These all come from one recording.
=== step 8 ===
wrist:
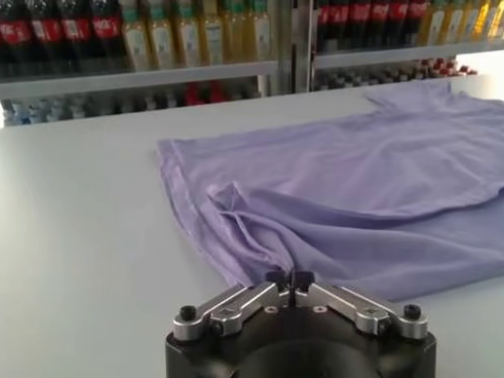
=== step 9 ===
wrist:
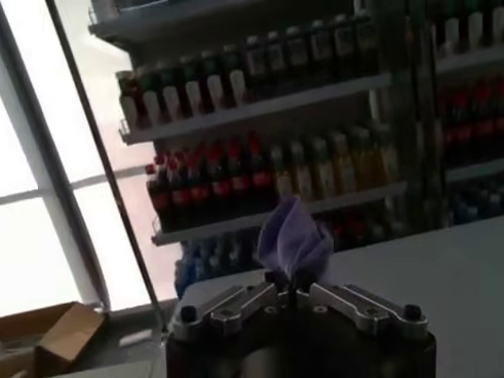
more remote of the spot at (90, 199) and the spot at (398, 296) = spot at (90, 199)
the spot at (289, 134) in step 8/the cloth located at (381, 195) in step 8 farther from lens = spot at (289, 134) in step 8
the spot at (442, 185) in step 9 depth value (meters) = 0.993
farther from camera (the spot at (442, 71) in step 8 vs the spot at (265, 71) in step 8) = spot at (442, 71) in step 8
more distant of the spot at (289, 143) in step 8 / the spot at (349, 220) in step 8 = spot at (289, 143) in step 8
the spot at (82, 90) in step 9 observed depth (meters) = 1.004
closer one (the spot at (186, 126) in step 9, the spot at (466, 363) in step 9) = spot at (466, 363) in step 9
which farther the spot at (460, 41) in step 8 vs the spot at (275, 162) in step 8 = spot at (460, 41) in step 8
